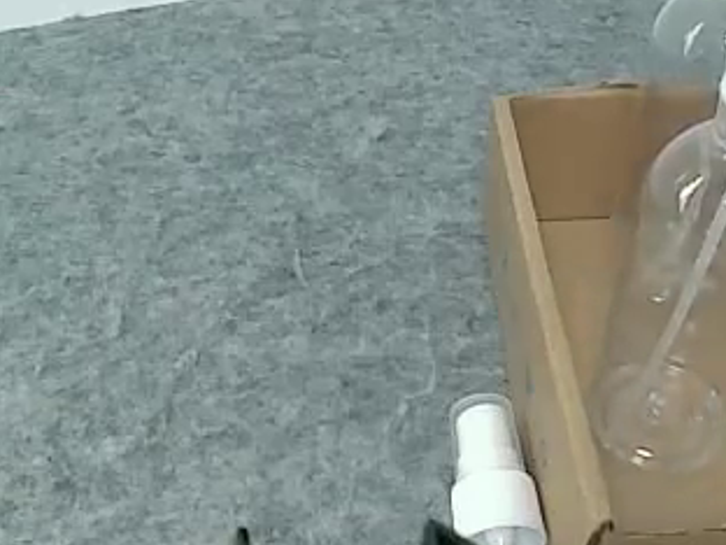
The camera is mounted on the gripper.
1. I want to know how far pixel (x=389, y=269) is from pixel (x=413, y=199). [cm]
3.7 centimetres.
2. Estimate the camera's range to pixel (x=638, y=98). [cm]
32.9 centimetres.
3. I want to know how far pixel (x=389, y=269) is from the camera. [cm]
35.2 centimetres.
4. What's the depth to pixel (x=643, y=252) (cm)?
24.8 centimetres.
